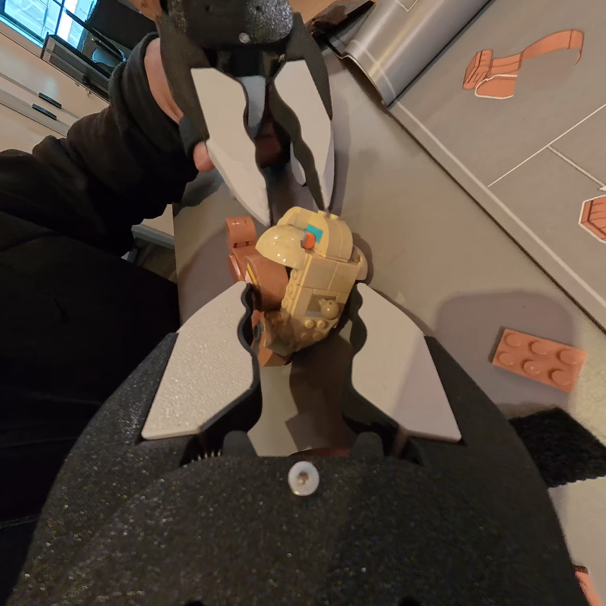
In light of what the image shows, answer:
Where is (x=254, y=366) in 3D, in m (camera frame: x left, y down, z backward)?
(0.015, 0.020, -0.079)

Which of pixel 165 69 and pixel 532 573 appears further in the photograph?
pixel 165 69

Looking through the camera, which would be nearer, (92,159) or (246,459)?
(246,459)

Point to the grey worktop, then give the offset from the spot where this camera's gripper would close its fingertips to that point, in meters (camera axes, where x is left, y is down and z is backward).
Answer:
[410,249], offset (-0.061, -0.021, -0.001)

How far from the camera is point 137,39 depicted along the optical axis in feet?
5.164

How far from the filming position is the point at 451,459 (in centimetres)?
5.7

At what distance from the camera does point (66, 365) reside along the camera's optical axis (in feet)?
0.684

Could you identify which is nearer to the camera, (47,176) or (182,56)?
(182,56)

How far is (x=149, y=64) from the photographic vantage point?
21.5cm

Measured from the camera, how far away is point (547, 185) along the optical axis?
0.108m

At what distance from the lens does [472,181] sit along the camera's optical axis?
0.419 feet

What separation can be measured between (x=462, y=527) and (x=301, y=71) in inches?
8.69

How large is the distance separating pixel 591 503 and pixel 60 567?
0.479ft

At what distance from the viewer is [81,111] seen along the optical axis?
8.723ft

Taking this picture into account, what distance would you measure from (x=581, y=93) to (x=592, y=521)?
0.164m

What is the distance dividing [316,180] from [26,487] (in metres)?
0.263

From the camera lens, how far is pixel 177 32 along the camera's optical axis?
144 mm

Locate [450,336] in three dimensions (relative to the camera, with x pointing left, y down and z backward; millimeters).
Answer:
(-72, 16, -123)
